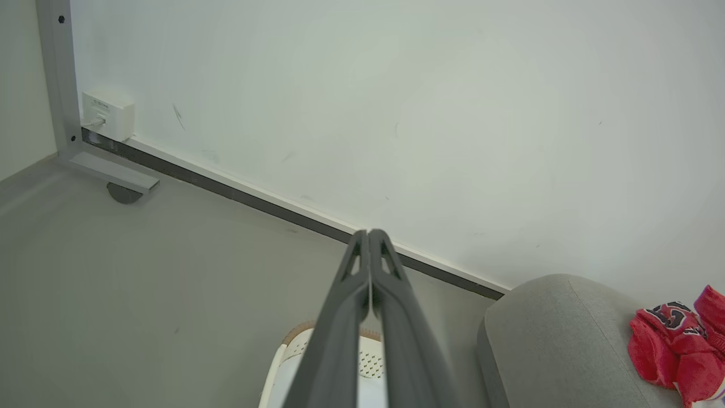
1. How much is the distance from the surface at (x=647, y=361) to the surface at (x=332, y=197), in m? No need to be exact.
0.69 metres
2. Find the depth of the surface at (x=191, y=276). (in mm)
562 millimetres
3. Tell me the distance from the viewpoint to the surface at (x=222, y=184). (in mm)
731 millimetres
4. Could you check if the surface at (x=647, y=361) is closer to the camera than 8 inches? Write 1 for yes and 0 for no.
0
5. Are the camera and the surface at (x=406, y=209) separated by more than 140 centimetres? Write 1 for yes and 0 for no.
0
